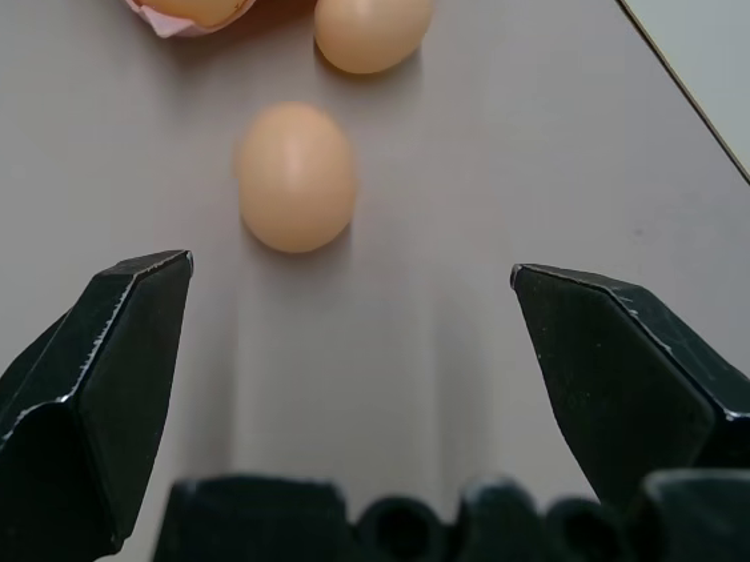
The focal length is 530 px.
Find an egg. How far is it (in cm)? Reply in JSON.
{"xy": [295, 177], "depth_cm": 15.2}
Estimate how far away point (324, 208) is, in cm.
15.5
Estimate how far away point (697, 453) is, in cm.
5.9
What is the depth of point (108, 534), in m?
0.066
